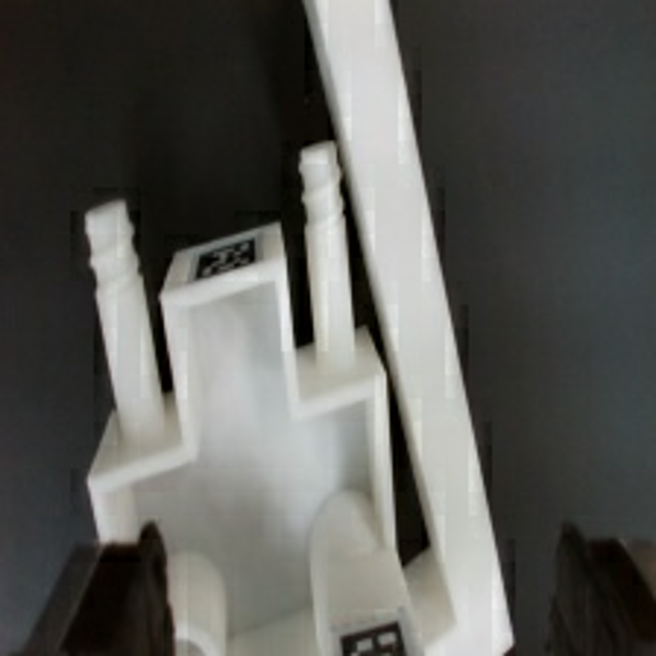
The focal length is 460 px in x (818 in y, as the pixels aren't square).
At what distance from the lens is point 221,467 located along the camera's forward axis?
0.609 ft

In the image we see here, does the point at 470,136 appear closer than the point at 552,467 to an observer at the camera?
Yes

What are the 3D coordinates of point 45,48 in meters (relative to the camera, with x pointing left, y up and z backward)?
(0.094, 0.050, -0.151)

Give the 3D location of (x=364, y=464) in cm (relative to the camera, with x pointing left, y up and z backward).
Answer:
(-1.4, -3.4, -19.5)

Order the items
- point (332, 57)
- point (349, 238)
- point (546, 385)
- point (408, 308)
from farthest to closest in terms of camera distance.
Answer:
point (546, 385) > point (349, 238) > point (408, 308) > point (332, 57)

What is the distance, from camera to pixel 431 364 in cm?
16.2

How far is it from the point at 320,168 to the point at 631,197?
13.8 cm

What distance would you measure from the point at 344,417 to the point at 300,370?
0.03 metres

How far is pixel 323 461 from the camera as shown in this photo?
19.2cm

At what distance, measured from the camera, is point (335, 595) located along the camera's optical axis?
16.1 centimetres

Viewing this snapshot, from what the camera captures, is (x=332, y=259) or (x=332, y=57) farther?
(x=332, y=259)

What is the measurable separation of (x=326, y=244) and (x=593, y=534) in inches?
6.53

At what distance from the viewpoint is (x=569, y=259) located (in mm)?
198

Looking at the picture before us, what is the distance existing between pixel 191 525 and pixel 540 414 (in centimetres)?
15.5

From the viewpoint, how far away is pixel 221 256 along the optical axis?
159mm

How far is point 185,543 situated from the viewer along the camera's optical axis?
0.620 ft

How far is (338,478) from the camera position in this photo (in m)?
0.20

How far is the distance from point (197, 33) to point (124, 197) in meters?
0.04

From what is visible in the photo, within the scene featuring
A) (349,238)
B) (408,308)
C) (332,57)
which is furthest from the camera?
(349,238)

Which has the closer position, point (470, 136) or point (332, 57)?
point (332, 57)

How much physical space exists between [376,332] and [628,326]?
117 mm

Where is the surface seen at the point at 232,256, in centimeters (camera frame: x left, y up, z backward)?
(3.4, 1.3, -15.7)

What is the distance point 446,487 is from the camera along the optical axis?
0.17m
